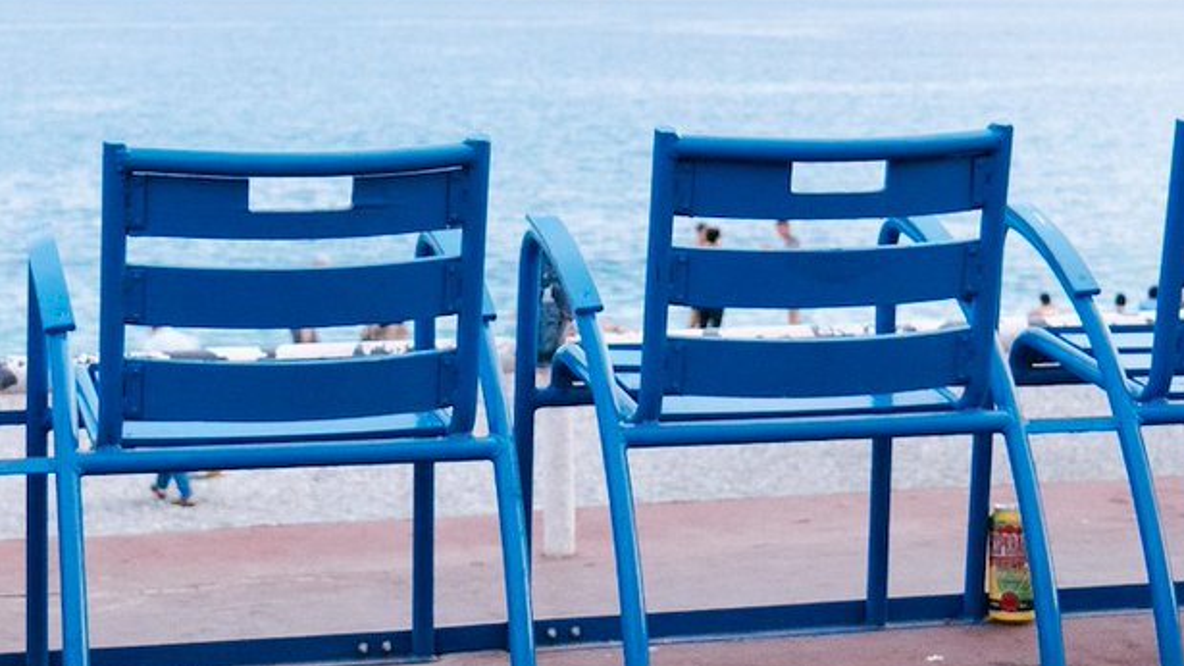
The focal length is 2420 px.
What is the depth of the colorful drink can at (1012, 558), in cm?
471.1
